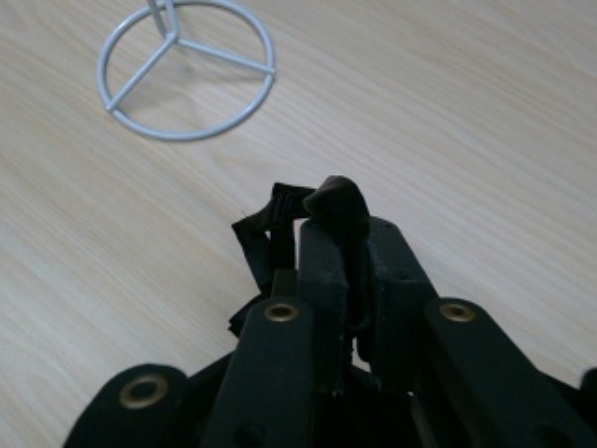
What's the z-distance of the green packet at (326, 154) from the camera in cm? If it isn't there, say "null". null
